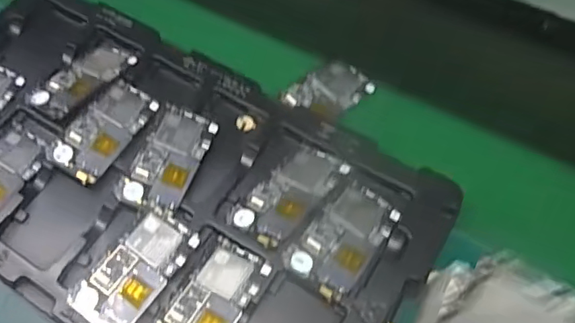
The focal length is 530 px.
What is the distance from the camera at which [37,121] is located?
0.525 meters

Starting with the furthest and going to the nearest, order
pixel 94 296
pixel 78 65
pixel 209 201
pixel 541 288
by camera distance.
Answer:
pixel 78 65, pixel 209 201, pixel 94 296, pixel 541 288

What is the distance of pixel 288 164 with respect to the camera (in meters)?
0.562

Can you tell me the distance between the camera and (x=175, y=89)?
1.874ft

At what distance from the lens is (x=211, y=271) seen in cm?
48.5

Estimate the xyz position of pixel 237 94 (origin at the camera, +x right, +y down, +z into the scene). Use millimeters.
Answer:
(-58, -73, 587)

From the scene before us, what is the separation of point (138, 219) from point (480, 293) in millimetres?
300

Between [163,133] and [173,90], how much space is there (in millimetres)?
57

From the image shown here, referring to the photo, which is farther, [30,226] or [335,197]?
[335,197]

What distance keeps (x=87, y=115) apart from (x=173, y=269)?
0.195 meters

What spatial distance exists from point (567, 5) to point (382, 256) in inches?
29.29

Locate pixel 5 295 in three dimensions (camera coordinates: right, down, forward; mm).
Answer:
(-260, 123, 436)

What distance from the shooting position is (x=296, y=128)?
0.580 meters

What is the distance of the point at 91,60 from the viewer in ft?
1.895

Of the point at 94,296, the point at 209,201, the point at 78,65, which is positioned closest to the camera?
the point at 94,296

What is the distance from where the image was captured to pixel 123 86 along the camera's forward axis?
56.2 cm

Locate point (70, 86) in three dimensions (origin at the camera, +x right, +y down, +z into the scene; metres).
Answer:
(-0.237, -0.084, 0.548)

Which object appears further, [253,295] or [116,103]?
[116,103]

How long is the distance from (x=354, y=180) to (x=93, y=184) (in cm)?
26.4

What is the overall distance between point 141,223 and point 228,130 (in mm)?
142

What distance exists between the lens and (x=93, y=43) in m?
0.592

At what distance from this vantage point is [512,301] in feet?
1.004

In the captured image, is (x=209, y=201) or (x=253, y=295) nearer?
(x=253, y=295)
